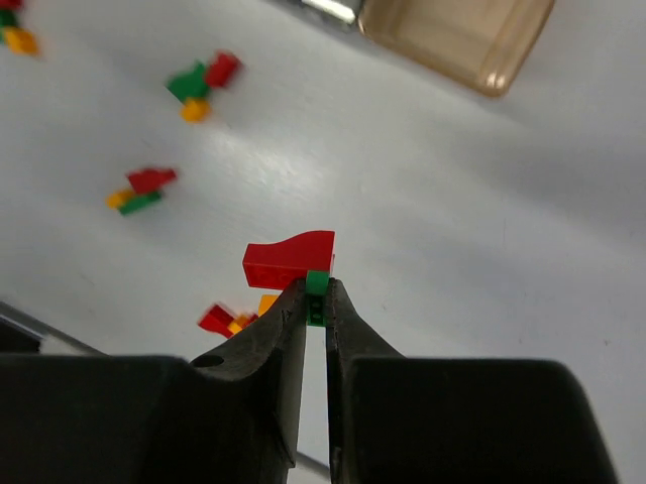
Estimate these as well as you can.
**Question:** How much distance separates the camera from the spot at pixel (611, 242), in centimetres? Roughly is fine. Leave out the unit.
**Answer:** 26

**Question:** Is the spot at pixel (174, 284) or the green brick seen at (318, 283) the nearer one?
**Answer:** green brick seen at (318, 283)

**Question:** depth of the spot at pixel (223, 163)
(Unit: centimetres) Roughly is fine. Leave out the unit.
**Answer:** 31

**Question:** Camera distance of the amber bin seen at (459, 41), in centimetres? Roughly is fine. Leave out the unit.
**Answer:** 24

